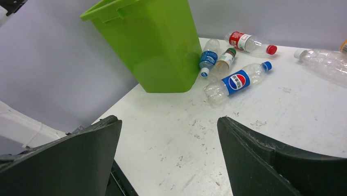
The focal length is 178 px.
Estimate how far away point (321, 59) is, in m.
0.493
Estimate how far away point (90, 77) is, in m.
0.771
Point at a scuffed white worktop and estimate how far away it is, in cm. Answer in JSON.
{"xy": [184, 139], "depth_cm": 53.5}
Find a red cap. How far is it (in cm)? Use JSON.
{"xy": [271, 50], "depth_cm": 60.6}
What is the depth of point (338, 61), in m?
0.465
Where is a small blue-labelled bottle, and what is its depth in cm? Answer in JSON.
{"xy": [208, 59], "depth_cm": 68.2}
